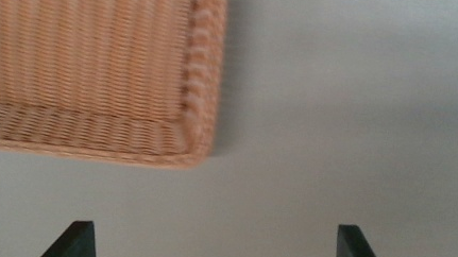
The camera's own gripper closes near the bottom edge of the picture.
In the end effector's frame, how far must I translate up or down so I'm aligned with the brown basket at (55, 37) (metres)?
up: 0.096 metres
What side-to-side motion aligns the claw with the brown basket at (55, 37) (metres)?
left: 0.208 metres
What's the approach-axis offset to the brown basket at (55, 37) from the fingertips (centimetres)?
about 32.3 centimetres
